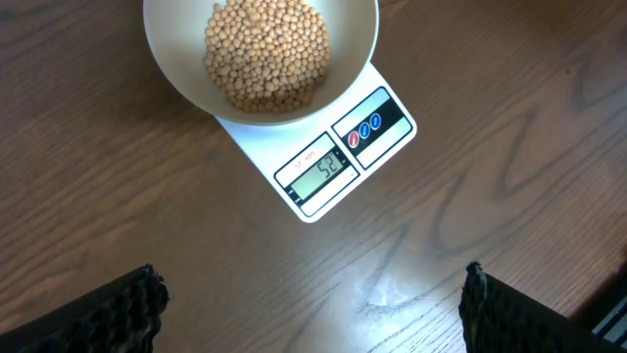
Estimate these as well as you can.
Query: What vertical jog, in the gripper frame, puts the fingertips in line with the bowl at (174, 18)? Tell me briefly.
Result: You'd move 75 mm up.
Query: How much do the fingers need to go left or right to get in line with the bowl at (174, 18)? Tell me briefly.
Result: About 111 mm to the left, I think.
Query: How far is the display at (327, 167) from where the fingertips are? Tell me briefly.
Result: 220 mm in a straight line.
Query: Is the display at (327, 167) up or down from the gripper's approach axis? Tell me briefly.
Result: Go down.
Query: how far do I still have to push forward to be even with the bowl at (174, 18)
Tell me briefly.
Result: Approximately 207 mm.
